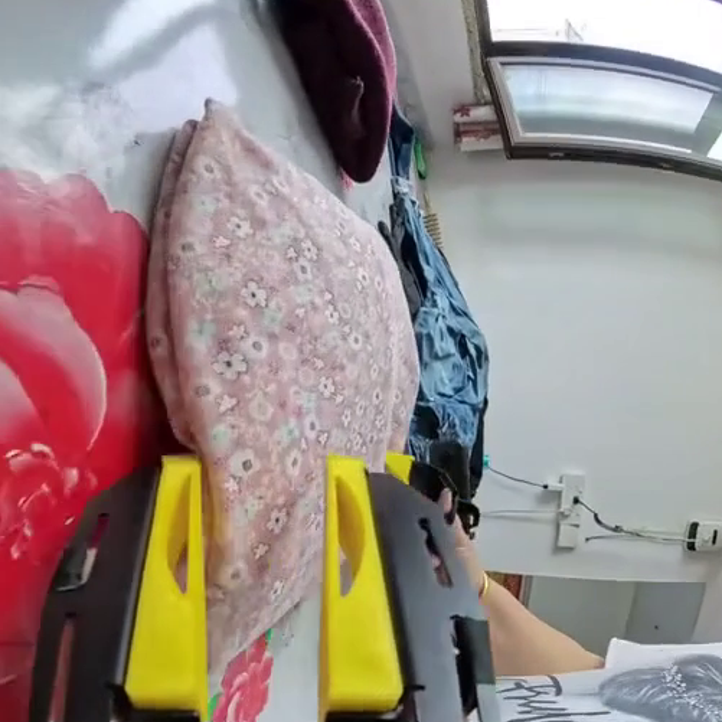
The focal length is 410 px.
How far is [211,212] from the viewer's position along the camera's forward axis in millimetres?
158

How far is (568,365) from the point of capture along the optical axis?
1.783m

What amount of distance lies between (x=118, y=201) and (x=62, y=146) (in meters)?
0.034

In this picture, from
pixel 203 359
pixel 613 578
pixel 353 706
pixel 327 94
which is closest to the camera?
pixel 353 706

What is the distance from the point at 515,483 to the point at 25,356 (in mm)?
1893

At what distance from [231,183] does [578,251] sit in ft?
6.863

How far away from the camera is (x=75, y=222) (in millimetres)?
122

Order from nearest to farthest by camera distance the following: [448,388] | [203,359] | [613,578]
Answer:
[203,359] < [448,388] < [613,578]

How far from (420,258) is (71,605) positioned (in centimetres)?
100.9

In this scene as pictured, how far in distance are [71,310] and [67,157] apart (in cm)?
6.1

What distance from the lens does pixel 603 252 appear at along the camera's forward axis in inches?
72.49

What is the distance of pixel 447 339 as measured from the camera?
100.7 cm

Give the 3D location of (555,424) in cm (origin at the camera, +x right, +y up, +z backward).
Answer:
(88.2, -24.3, -174.3)

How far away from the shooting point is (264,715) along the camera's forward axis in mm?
217

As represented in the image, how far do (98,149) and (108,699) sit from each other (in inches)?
7.23

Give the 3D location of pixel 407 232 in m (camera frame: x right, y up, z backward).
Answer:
(0.116, 0.308, -0.980)

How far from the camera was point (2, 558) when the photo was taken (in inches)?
3.02

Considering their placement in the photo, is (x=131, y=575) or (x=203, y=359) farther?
(x=203, y=359)

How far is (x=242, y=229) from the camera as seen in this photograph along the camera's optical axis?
17.0 centimetres

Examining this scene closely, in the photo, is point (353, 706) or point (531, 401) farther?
point (531, 401)

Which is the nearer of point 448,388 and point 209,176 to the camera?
point 209,176

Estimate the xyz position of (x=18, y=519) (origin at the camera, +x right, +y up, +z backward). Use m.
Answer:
(-0.101, -0.043, -0.085)

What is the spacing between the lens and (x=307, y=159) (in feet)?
1.264
